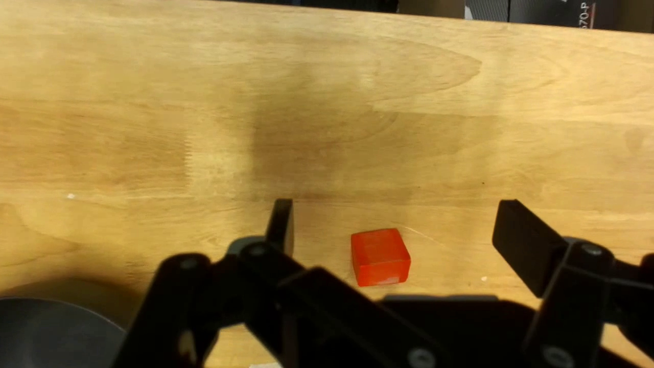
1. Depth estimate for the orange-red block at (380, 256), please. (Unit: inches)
11.0 inches
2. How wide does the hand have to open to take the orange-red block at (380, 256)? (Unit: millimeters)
43 millimeters
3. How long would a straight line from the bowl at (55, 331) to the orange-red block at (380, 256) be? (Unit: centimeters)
26.7 centimeters
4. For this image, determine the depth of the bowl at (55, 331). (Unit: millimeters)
302 millimeters
